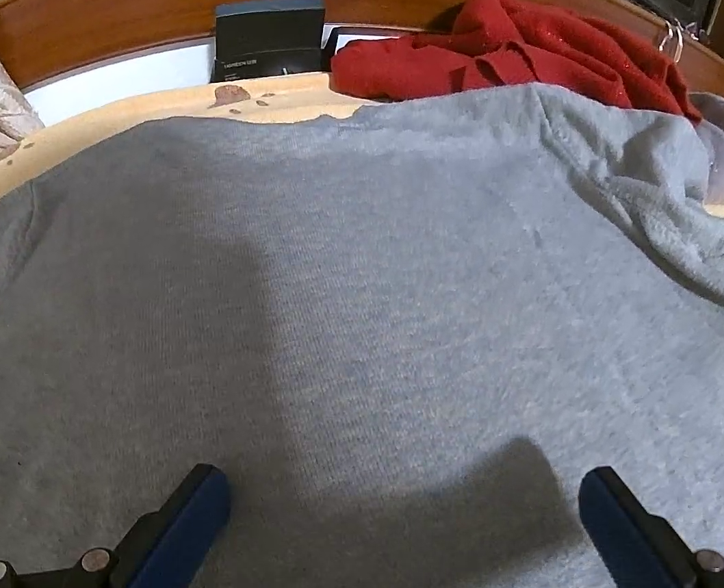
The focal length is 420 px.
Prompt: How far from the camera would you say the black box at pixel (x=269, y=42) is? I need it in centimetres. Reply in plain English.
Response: Seen from the camera, the black box at pixel (x=269, y=42) lies at a depth of 32.2 cm.

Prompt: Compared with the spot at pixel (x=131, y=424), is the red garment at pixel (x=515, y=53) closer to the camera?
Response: no

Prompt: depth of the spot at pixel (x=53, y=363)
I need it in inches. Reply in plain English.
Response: From the viewpoint of this photo, the spot at pixel (x=53, y=363) is 4.9 in away.

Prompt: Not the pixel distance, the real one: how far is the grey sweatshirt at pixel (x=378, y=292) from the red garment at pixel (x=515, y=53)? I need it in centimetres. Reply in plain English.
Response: Measured in 3D, the distance from the grey sweatshirt at pixel (x=378, y=292) to the red garment at pixel (x=515, y=53) is 23.9 cm.

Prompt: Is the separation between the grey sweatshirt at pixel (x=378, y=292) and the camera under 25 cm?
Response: yes

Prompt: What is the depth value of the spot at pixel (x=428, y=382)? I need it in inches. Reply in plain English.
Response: The depth of the spot at pixel (x=428, y=382) is 5.2 in.

